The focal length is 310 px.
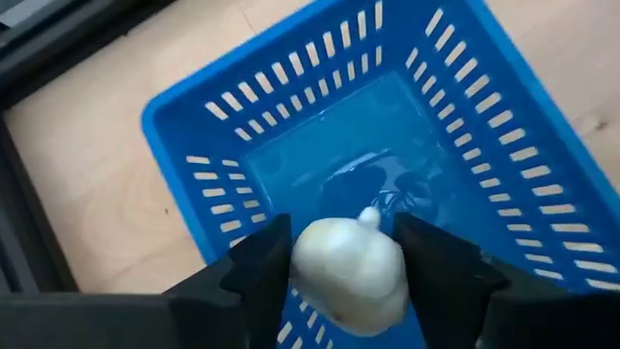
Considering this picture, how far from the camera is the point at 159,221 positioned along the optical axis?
0.530 ft

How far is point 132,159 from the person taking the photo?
0.548 feet

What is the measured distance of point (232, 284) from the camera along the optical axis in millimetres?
60

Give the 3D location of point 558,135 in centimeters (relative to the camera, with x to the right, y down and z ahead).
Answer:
(7.1, -1.2, 9.0)

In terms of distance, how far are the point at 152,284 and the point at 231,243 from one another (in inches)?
3.11

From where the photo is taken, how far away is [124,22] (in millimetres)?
171

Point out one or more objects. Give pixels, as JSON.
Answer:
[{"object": "white bulb", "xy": [349, 269]}]

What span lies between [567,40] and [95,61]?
243 millimetres

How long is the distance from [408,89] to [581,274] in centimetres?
9.9

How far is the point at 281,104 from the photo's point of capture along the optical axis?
0.150 m

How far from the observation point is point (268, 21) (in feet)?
0.537

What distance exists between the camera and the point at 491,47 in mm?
96

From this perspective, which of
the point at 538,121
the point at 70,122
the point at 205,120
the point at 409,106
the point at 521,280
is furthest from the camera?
the point at 70,122

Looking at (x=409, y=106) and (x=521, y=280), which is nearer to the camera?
(x=521, y=280)

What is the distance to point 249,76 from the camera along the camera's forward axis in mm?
113

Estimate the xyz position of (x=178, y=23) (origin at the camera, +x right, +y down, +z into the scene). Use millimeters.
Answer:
(-72, -83, 169)

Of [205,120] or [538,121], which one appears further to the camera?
[205,120]

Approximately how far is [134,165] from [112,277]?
0.196ft
